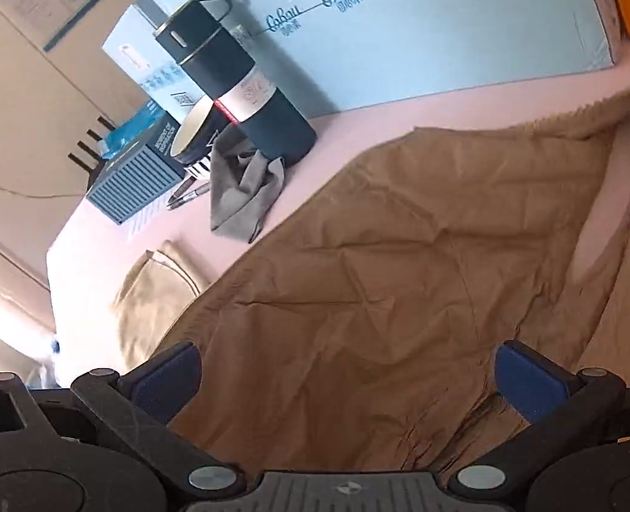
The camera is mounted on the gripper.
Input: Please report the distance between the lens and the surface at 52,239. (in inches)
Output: About 77.5 inches
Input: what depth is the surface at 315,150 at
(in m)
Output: About 0.521 metres
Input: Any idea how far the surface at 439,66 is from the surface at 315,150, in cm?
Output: About 17.9 centimetres
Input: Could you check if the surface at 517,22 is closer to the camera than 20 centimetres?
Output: No
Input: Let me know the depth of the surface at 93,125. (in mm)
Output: About 2076 millimetres
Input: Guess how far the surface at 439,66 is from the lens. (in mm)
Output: About 397 millimetres
